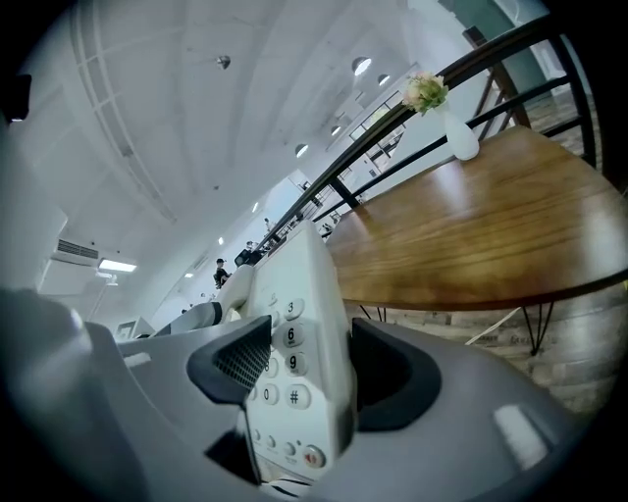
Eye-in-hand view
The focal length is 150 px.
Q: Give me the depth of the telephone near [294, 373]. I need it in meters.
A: 0.078m
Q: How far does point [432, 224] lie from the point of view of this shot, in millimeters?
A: 395mm
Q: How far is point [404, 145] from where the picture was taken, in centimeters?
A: 168.0cm
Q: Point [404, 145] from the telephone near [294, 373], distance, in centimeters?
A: 262.0cm
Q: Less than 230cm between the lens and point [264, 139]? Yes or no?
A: no
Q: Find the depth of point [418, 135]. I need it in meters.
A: 1.479m
